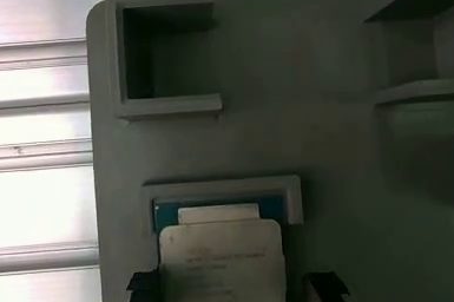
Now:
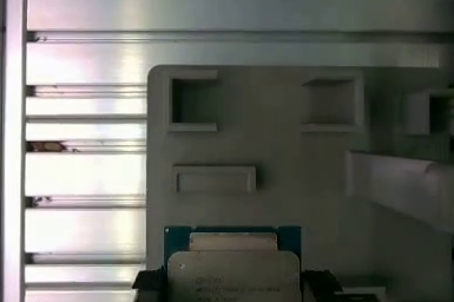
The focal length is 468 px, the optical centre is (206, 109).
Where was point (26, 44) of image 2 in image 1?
out of view
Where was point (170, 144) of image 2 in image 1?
[133, 142]
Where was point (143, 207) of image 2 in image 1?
[94, 261]
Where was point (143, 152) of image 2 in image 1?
[89, 163]
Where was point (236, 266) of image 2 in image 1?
moved
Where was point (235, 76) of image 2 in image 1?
[248, 11]
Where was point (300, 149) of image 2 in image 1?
[376, 136]
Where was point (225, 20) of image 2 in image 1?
out of view
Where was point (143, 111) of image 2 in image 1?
[85, 88]
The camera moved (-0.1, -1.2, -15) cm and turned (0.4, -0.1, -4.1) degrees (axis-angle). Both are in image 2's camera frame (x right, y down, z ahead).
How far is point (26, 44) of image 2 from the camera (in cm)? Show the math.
In image 1: out of view, so can't triangulate
Depth by eye: about 33.6 cm
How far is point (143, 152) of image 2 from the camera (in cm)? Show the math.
In image 1: (89, 163)
Lens distortion: small
Corrected for the turn = (89, 163) rotated by (-0.4, 0.1, 4.1) degrees = (86, 158)
Disparity in x = 86 - 143 = -57 px
Pixels from centre = 86 - 206 = -120 px
Depth = (focal length * move right - pixels from centre * move ahead) / disparity = (468 * (-0.1) - (-120) * (-15)) / (-57) = (-46.8 - 1800) / (-57) = -1846.8 / (-57) = 32.4 cm
